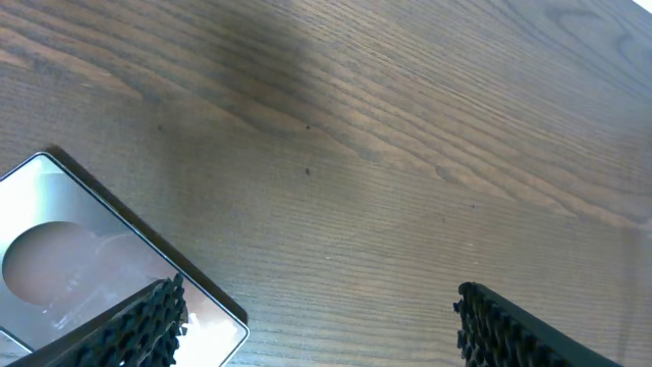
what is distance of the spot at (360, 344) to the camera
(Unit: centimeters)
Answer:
25.4
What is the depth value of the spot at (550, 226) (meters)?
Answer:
0.361
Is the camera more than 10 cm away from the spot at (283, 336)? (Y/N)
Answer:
Y
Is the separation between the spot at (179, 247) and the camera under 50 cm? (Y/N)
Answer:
Y
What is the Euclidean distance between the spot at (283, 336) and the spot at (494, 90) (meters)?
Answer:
0.319
